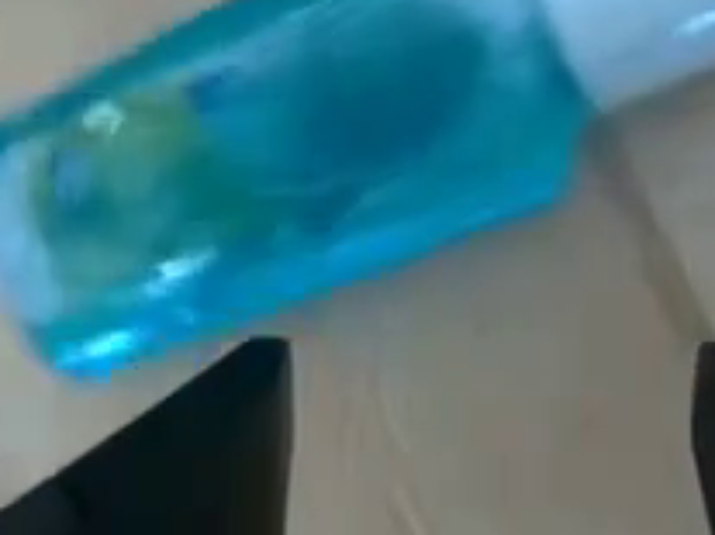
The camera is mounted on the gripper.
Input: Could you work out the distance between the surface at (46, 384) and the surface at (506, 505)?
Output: about 6.3 centimeters
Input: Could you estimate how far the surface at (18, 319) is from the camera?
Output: about 13.3 centimeters
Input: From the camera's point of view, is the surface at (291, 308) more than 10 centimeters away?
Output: yes
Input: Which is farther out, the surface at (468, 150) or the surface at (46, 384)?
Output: the surface at (46, 384)
